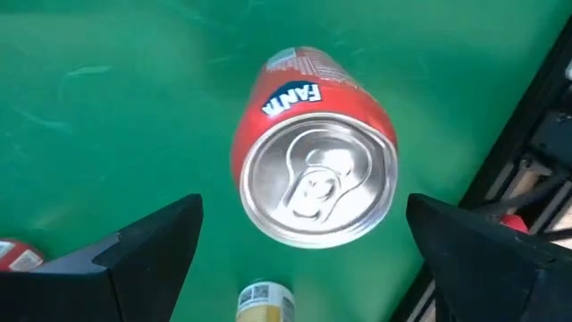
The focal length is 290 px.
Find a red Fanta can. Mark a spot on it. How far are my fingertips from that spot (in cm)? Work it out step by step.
Where the fingertips would meet: pixel (312, 210), depth: about 10.9 cm
Red Fanta can: pixel (315, 182), depth: about 10.4 cm
Ahead = object depth - fingertip depth = 10.4 - 10.9 = -0.5 cm
Right of the fingertips: about 0.0 cm
Down from the fingertips: about -1.1 cm
Total distance = sqrt(ahead^2 + right^2 + down^2) = sqrt((-0.5)^2 + 0.0^2 + (-1.1)^2) = 1.2 cm
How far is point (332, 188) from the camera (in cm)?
10.5
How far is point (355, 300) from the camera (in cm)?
32.0
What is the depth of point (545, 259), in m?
0.062
